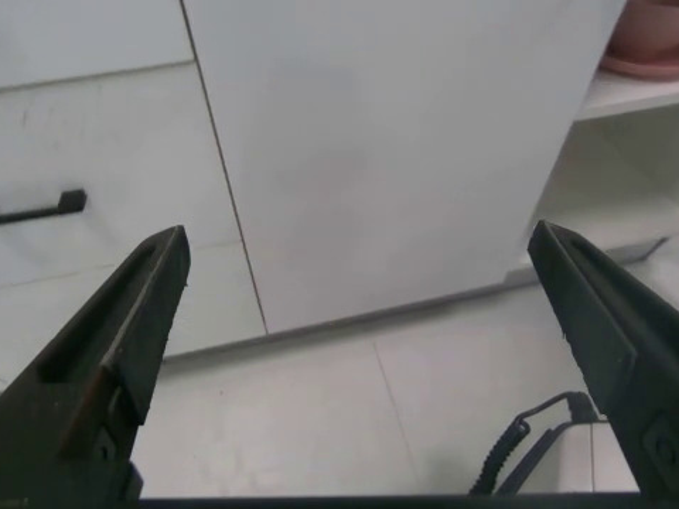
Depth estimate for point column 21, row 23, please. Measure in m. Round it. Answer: 0.33 metres
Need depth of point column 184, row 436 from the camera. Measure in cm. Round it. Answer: 73 centimetres
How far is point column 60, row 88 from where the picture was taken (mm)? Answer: 368 millimetres
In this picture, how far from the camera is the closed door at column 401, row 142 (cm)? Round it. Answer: 50 centimetres
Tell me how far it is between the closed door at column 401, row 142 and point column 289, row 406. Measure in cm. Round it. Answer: 47 centimetres
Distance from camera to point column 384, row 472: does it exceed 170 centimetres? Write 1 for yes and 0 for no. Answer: 0
